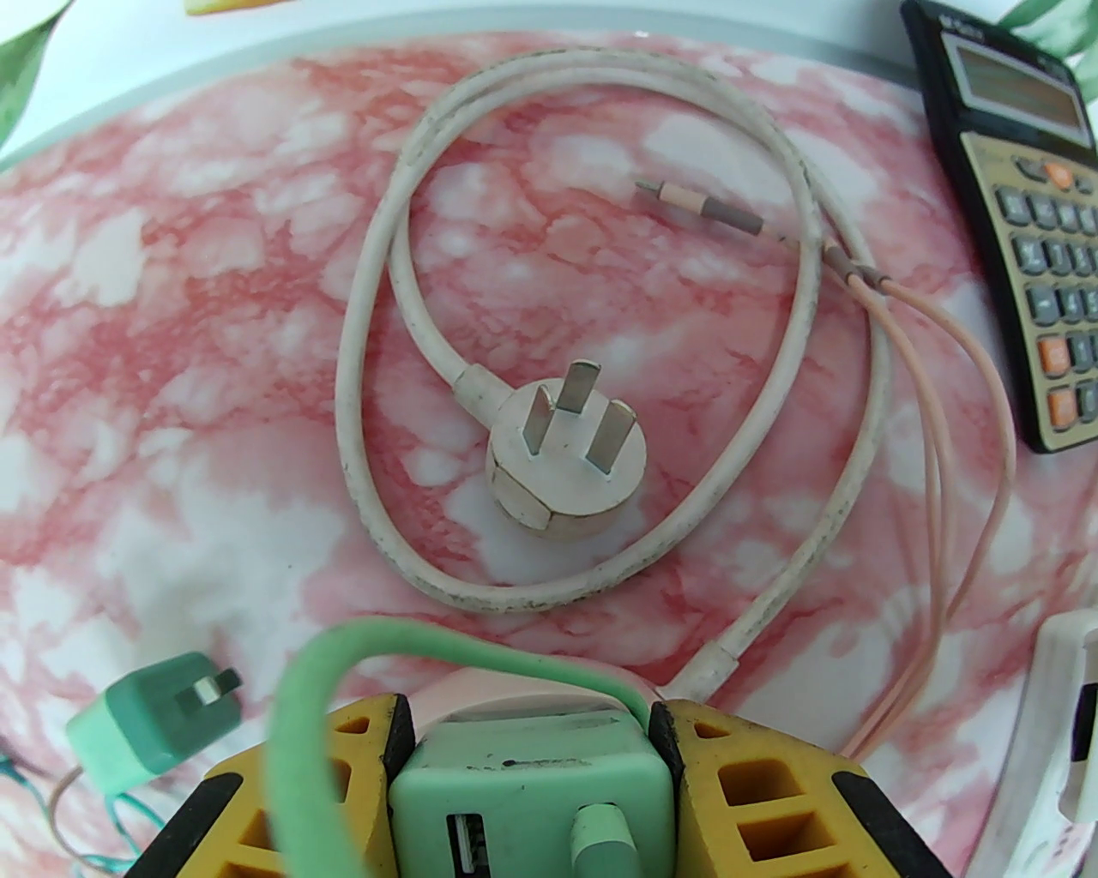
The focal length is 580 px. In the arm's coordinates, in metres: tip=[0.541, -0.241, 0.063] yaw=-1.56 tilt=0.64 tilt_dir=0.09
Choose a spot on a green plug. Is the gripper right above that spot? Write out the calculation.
Green plug: at (514, 780)
Going straight down, the gripper lands at: (502, 708)
Gap right in the picture ≈ 0.003 m
Gap up in the picture ≈ 0.000 m
Picture right, in the arm's axes = (cos(yaw), sin(yaw)) = (cos(-1.56), sin(-1.56)) = (0.011, -1.000)
Picture up, in the arm's axes = (-sin(yaw), cos(yaw)) = (1.000, 0.011)
Move = gap right × picture right + gap up × picture up = 0.003 × (0.011, -1.000) + 0.000 × (1.000, 0.011) = (0.000, -0.003) m
Goal = tip + move = (0.541, -0.241) + (0.000, -0.003) = (0.541, -0.244) m
Distance to move = √(0.000² + (-0.003)²) = 0.003 m
Lined up (within 0.02 m)? 0.003 < 0.02, so yes
